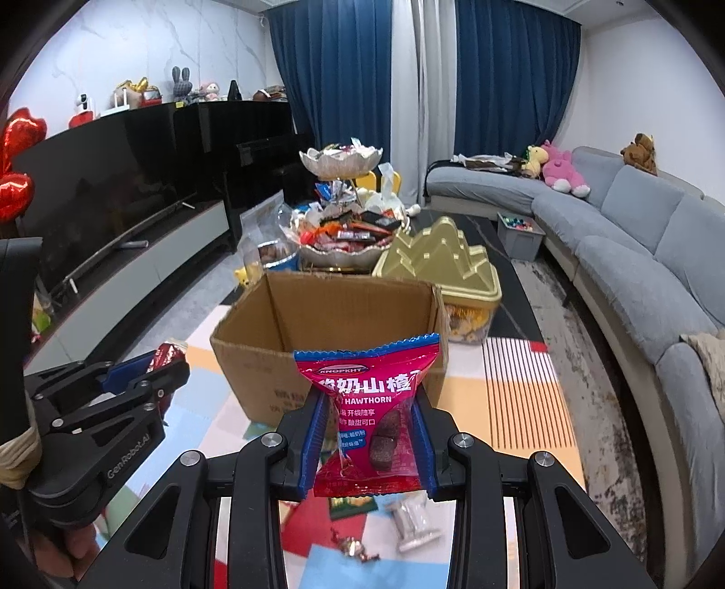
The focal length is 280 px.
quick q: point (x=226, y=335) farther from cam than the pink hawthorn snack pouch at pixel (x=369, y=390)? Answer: Yes
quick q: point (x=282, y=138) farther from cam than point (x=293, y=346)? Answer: Yes
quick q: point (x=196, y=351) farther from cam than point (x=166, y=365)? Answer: Yes
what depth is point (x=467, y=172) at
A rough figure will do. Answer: From the look of it, point (x=467, y=172) is 1.70 meters from the camera.
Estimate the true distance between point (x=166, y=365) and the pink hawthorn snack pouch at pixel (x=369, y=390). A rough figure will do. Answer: The direct distance between point (x=166, y=365) and the pink hawthorn snack pouch at pixel (x=369, y=390) works out to 0.14 meters.
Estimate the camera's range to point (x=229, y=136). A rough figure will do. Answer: The estimated depth of point (x=229, y=136) from the camera is 1.57 meters.
